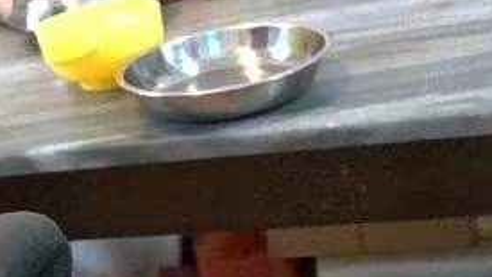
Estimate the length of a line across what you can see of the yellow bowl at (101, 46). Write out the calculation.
Real size ≈ 9.5 cm
Opposite edges: (47, 62), (161, 29)
Size in pixels = sqrt((161 - 47)^2 + (62 - 29)^2) = 119 px
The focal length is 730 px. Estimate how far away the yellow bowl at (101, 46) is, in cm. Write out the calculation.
Depth = focal length * real size / size in pixels = 730 * 9.5 / 119 = 58.3 cm
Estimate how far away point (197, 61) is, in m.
0.600
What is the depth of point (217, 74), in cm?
59.0
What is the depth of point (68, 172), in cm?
53.0
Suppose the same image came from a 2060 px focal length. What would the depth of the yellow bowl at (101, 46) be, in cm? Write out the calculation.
Depth = focal length * real size / size in pixels = 2060 * 9.5 / 119 = 164.5 cm
